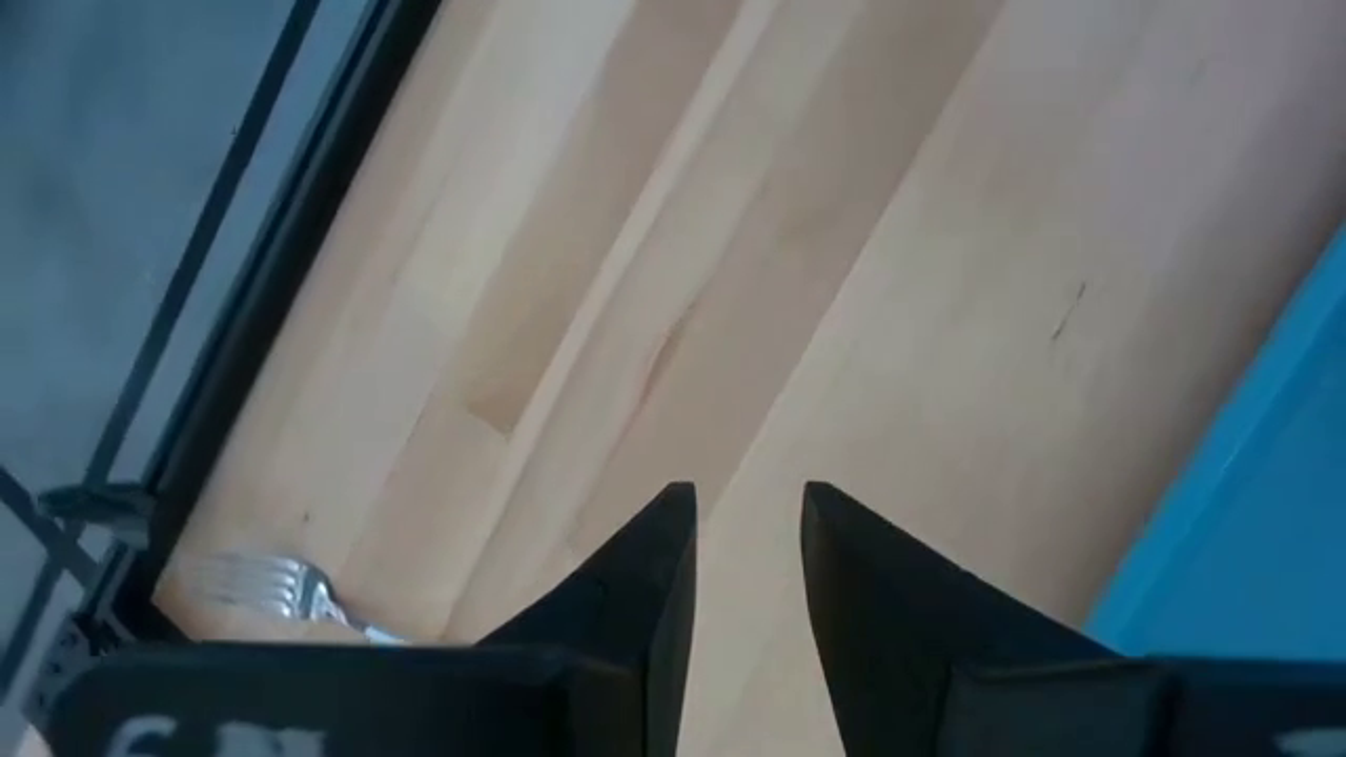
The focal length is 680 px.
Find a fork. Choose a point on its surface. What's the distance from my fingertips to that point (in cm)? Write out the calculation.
Where the fingertips would meet: at (742, 505), depth ~ 11.0 cm
Fork: at (274, 585), depth ~ 33.4 cm
Forward = object depth - fingertip depth = 33.4 - 11.0 = 22.4 cm
Right of the fingertips ~ -21.0 cm
Down from the fingertips ~ 8.0 cm
Distance = sqrt(forward**2 + right**2 + down**2) = sqrt(22.4**2 + (-21.0)**2 + 8.0**2) = 31.7 cm
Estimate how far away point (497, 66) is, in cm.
31.3
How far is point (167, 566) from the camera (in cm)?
35.6
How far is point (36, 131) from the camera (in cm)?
169.0
